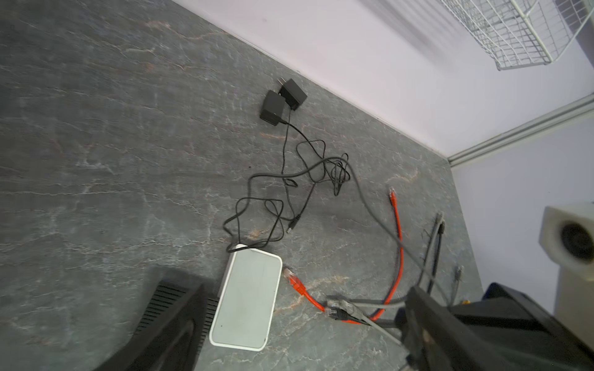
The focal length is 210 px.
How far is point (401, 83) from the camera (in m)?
0.54
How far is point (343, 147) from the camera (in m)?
0.48
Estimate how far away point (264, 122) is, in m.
0.39
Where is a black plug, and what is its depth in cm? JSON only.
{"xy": [289, 91], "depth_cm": 41.5}
